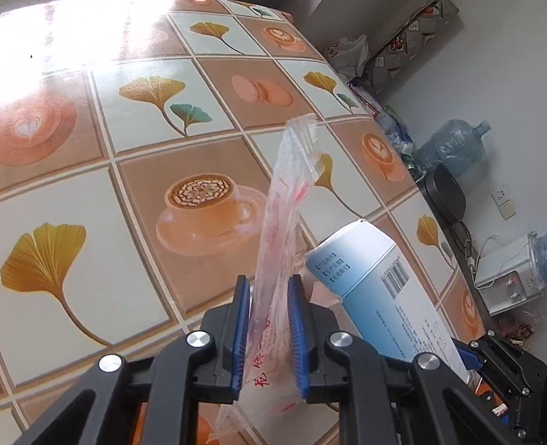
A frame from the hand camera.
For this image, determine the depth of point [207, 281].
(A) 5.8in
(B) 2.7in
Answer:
(A)
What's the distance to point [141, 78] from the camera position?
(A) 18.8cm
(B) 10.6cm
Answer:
(A)
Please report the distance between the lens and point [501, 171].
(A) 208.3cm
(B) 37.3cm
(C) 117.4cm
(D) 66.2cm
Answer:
(C)
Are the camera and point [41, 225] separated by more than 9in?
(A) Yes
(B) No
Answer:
(B)
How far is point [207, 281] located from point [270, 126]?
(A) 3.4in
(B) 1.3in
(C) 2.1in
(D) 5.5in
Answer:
(D)
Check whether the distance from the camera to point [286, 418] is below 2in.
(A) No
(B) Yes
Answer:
(A)
